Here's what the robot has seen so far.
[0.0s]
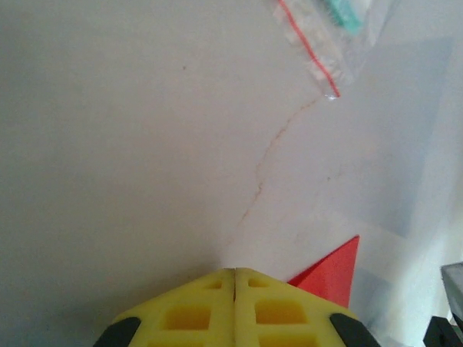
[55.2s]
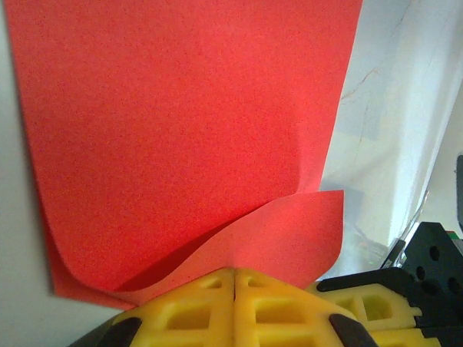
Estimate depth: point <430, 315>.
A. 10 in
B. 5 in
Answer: B
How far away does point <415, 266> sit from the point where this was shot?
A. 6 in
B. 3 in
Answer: A
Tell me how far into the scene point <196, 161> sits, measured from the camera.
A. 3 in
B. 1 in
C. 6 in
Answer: A
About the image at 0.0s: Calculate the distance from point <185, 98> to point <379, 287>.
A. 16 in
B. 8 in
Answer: B
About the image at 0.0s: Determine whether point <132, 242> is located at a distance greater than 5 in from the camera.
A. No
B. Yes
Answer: A
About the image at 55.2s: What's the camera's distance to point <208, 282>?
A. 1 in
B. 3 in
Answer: B
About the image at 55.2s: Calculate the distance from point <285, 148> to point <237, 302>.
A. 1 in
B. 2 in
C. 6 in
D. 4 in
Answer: B
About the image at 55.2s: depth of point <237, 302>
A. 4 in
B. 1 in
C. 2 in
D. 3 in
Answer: D
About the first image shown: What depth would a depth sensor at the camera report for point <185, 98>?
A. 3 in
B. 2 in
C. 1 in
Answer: A
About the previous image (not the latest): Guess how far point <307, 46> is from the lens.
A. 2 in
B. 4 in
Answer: B
